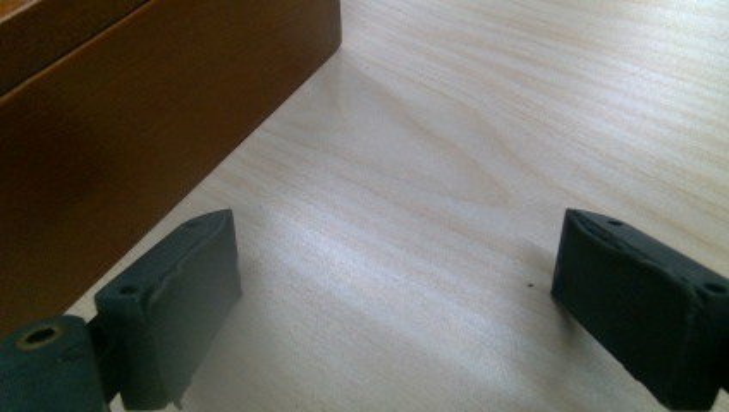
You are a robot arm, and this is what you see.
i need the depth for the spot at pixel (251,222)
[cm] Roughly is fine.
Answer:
12
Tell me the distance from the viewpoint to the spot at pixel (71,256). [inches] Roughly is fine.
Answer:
4
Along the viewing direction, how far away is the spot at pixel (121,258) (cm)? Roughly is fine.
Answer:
12
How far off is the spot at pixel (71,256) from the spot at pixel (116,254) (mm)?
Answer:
12
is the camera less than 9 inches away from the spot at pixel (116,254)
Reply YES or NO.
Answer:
YES
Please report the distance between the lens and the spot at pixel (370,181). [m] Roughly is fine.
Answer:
0.12
